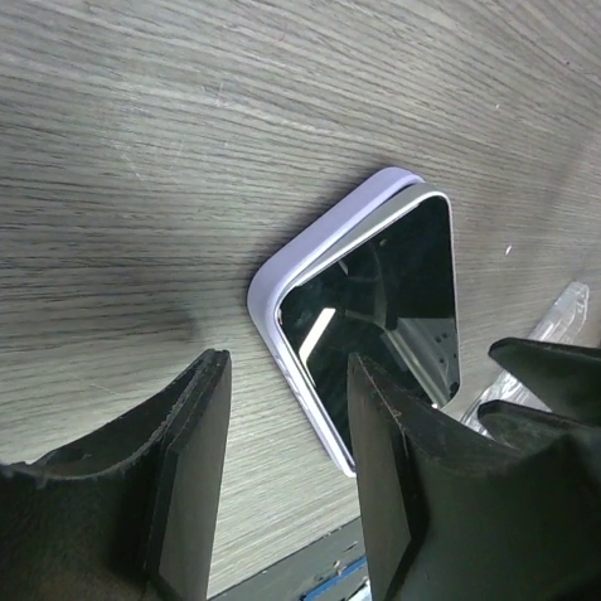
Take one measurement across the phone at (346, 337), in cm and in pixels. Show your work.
True size ≈ 8.0 cm
Opposite edges: (289, 383), (452, 255)
Apparent size = √((452 − 289)² + (383 − 255)²) = 207 px
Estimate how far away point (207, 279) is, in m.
0.142
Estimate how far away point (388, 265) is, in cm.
16.9
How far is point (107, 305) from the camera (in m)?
0.125
